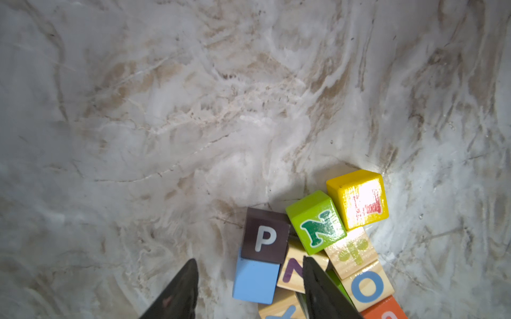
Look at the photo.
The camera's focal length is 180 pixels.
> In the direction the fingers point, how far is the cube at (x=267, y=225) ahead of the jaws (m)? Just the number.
0.028
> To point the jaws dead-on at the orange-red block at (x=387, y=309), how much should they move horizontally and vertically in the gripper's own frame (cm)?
right by 9.9; down by 5.9
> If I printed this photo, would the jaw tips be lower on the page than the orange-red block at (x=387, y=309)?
no
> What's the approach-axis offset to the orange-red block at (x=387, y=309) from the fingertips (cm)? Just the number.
1.0
